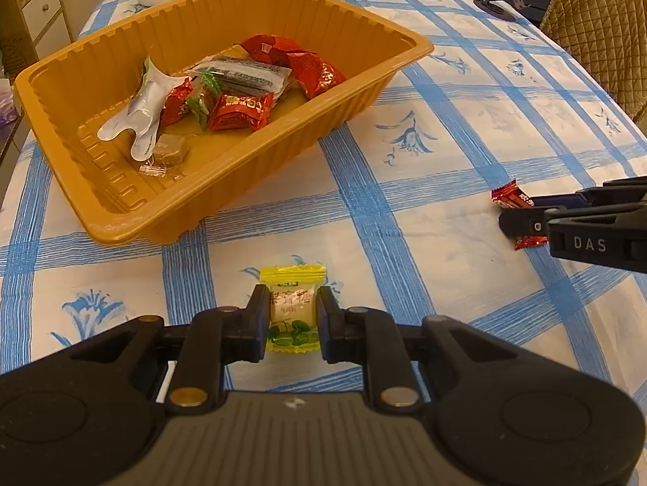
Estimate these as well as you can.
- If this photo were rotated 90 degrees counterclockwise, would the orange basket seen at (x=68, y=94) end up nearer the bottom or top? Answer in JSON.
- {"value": "bottom"}
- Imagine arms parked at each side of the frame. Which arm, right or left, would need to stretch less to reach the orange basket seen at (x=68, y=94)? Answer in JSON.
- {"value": "left"}
